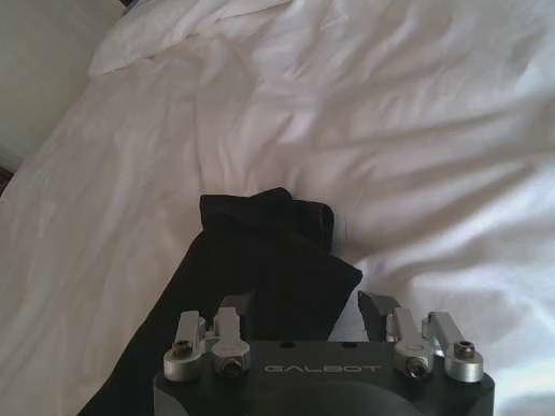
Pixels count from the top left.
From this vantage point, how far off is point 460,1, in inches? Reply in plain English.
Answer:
Point 460,1 is at a depth of 13.5 in.
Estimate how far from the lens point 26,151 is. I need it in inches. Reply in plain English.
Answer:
Point 26,151 sits 125.2 in from the camera.
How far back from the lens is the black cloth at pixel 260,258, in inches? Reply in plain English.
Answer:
The scene depth at the black cloth at pixel 260,258 is 11.3 in.
